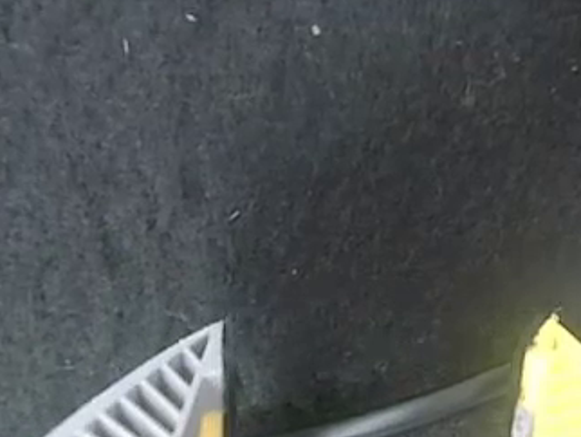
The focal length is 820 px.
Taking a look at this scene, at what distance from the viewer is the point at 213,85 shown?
133 millimetres

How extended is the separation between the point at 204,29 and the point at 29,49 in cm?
2.8

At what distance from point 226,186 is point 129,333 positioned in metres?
0.030

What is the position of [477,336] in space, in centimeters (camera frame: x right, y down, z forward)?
(3.1, 2.0, 13.7)

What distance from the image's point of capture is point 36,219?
0.137 metres

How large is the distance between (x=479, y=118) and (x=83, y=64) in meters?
0.064

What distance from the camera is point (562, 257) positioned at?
0.135 metres

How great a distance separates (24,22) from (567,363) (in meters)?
0.098

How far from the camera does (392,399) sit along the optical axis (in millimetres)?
138

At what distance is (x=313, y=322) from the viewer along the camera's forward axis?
13.7 cm

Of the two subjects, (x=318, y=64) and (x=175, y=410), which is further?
(x=318, y=64)

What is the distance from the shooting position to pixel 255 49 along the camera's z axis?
5.21 inches

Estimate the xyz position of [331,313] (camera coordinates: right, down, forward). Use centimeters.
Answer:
(0.7, 1.6, 13.7)

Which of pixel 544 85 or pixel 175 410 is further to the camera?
pixel 544 85

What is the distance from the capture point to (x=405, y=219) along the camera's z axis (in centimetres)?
13.5

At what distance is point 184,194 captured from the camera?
0.135 m

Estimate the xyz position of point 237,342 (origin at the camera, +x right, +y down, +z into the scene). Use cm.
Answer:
(-0.9, 2.1, 13.8)

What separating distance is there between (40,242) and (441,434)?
75 mm

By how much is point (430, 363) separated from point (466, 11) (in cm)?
5.8

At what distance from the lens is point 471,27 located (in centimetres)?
13.1
